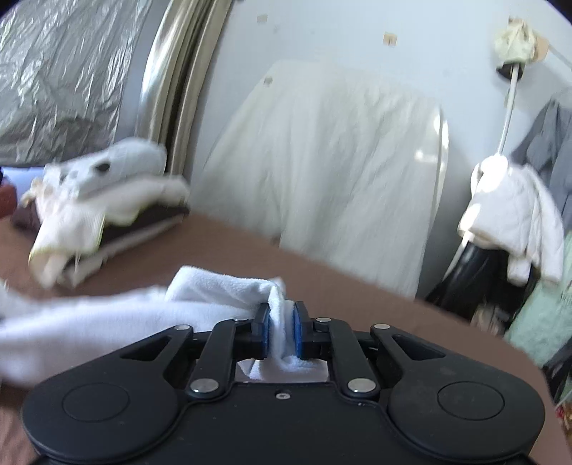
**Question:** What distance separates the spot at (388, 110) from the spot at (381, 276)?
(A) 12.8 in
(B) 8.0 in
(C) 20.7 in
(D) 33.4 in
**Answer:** (C) 20.7 in

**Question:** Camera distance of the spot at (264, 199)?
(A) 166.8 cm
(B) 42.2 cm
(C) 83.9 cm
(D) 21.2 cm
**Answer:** (C) 83.9 cm

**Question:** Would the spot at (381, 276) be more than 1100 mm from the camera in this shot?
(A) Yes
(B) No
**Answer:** (B) No

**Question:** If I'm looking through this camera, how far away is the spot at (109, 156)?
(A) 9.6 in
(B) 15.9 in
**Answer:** (B) 15.9 in

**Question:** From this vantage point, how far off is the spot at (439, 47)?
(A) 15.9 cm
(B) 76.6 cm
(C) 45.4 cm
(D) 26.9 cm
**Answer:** (B) 76.6 cm

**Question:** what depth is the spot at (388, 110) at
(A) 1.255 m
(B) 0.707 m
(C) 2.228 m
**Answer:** (B) 0.707 m

